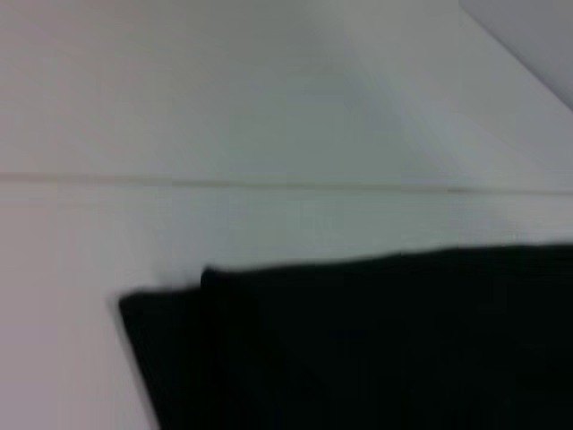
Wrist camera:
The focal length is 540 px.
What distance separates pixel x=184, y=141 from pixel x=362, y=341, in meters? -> ~0.193 m
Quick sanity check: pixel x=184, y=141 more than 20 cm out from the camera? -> Yes
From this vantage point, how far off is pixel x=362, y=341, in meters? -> ~0.334 m
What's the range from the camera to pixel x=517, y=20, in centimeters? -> ~97.9 cm
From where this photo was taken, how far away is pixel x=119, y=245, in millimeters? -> ~311 mm
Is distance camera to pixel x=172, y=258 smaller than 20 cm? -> No
